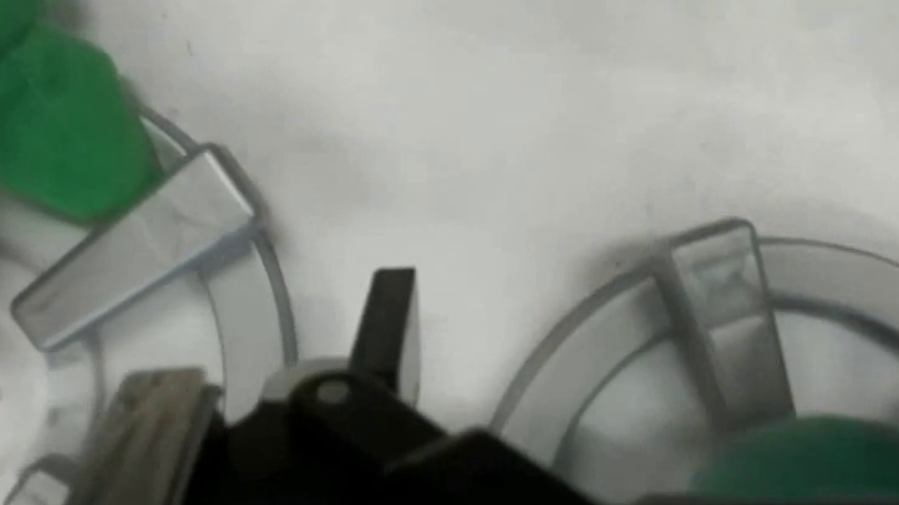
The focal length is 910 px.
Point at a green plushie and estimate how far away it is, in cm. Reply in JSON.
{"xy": [50, 123], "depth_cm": 17.2}
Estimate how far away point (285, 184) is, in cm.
20.0
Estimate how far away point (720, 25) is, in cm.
21.0
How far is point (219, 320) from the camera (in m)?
0.187
